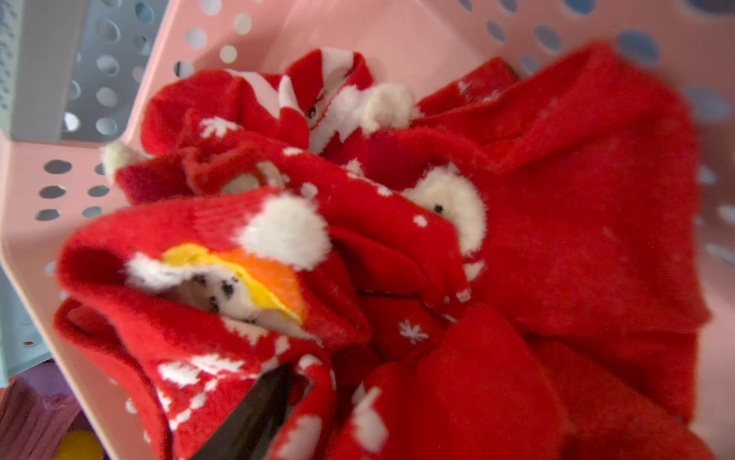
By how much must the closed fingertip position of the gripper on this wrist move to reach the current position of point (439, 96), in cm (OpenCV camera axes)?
(2.8, -9.6, 0.3)

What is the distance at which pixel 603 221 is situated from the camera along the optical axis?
6.5 centimetres

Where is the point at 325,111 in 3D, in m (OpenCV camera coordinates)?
(-0.017, -0.046, 0.113)

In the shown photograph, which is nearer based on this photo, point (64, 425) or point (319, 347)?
point (319, 347)

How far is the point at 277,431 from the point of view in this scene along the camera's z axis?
7.9 cm

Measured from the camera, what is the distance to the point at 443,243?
0.078 metres

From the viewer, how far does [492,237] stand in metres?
0.080

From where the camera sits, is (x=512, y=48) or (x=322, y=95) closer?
(x=512, y=48)

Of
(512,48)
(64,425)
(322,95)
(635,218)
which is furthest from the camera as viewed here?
(64,425)

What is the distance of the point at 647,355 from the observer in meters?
0.077

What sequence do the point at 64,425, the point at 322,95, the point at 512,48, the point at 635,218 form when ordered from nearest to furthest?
1. the point at 635,218
2. the point at 512,48
3. the point at 322,95
4. the point at 64,425

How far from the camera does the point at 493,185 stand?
0.076m

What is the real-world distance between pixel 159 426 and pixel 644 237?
6.55 inches

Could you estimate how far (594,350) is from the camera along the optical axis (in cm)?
8.2

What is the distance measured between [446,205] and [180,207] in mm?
74

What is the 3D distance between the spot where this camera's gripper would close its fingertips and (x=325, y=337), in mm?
27

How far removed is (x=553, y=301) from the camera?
0.078 meters

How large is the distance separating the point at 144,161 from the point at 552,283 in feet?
0.415

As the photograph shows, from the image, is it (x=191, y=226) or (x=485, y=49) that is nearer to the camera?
(x=191, y=226)

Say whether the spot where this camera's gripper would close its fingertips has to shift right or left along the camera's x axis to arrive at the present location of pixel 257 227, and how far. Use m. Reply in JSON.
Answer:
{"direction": "left", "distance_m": 0.027}

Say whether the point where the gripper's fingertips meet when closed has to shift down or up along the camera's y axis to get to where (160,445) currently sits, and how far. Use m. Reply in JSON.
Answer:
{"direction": "down", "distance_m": 0.031}

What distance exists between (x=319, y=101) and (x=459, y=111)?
0.062 m

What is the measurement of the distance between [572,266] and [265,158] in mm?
93

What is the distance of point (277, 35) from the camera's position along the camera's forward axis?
0.434 feet

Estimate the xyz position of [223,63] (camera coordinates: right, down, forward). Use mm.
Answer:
(-68, -73, 125)

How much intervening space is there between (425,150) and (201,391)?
0.332 feet

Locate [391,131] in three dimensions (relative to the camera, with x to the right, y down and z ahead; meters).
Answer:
(0.009, -0.028, 0.084)
